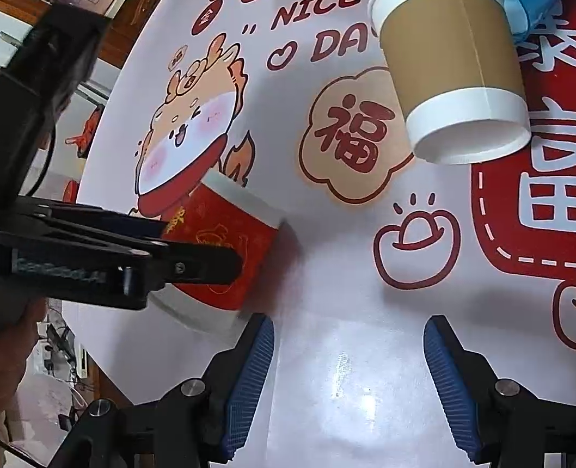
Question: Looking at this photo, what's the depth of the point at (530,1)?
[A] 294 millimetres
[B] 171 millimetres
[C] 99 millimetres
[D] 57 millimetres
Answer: C

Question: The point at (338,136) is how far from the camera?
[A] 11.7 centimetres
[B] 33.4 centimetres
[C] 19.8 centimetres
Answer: C

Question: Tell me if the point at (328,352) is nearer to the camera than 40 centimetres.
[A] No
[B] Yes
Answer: B

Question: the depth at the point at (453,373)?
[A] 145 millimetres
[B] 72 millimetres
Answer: B

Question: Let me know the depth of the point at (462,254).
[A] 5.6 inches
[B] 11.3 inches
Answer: A

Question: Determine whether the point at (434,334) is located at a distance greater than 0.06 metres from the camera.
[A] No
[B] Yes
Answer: B

